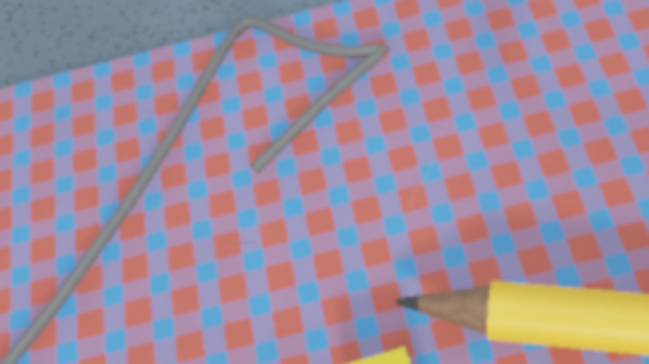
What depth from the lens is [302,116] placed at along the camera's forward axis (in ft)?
0.906

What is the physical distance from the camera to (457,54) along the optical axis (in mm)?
281

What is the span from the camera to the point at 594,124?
26.0 centimetres

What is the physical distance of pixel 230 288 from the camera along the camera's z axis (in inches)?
10.15

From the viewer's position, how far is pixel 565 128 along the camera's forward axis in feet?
0.858

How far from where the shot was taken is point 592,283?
0.238 meters

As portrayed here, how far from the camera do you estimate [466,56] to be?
11.02 inches
